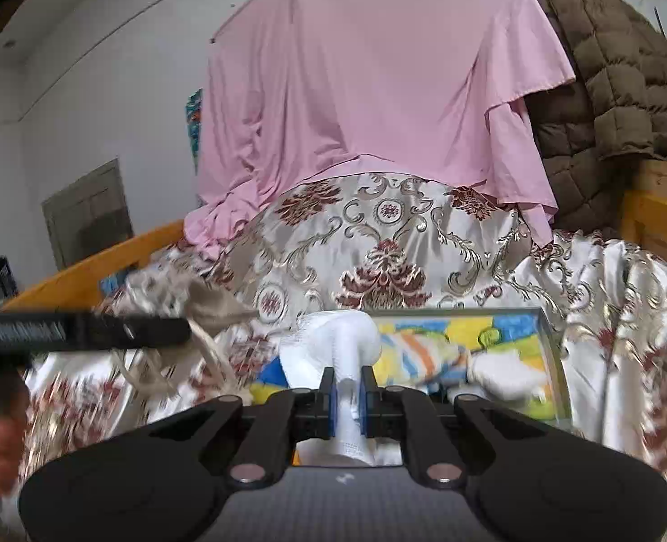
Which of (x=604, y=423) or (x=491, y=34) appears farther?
(x=491, y=34)

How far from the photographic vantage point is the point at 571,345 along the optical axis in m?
0.320

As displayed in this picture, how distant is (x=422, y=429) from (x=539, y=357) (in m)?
0.385

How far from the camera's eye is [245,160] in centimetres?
112.3

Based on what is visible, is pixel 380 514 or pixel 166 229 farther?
pixel 166 229

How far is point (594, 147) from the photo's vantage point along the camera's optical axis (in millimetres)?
513

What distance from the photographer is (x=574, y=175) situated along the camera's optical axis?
54.5cm

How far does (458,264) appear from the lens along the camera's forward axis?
0.563 m

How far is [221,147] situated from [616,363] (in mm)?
1234

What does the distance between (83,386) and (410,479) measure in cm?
43.3

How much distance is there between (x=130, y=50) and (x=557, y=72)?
66.51 inches

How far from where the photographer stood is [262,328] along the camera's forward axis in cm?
54.7

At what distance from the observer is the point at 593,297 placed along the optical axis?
1.159 feet

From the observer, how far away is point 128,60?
113.9cm

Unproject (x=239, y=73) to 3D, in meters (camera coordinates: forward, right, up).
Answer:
(1.039, -0.346, 0.722)

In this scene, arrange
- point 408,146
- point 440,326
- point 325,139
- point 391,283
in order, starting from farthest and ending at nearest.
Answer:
point 325,139
point 408,146
point 391,283
point 440,326

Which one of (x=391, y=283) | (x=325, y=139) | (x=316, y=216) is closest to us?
(x=391, y=283)

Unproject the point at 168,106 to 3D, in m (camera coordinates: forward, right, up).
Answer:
(1.185, -0.707, 0.712)

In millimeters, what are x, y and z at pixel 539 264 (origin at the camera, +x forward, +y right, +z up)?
(524, 370, 17)

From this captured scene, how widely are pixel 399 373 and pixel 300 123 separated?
3.104 feet

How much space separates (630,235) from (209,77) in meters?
1.362

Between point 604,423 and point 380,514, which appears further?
point 604,423

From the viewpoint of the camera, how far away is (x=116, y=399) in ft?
1.064
